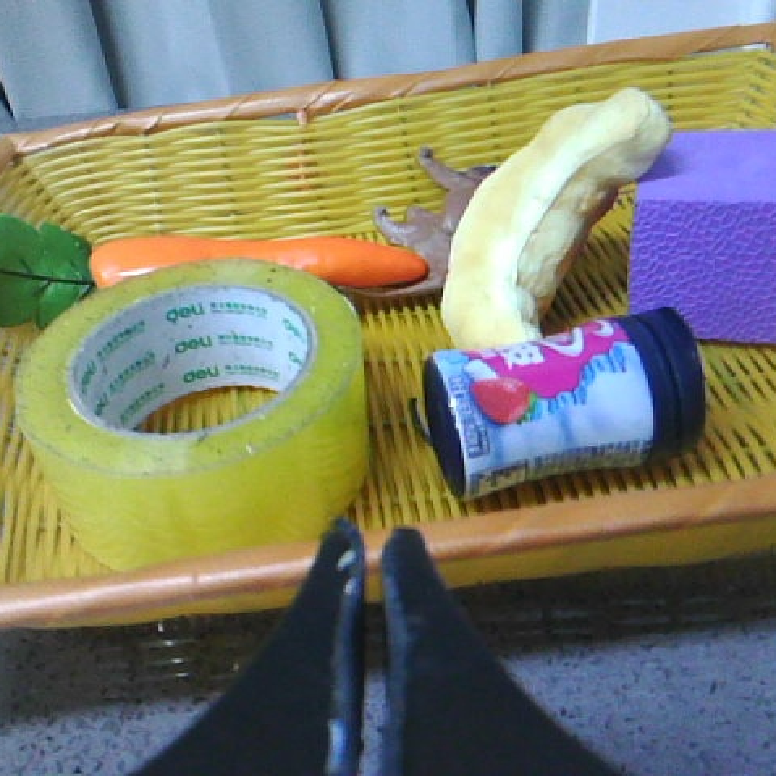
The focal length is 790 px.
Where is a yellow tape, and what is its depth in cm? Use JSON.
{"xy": [261, 477], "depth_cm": 22.4}
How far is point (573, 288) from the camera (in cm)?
35.4
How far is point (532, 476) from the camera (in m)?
0.24
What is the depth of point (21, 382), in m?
0.25
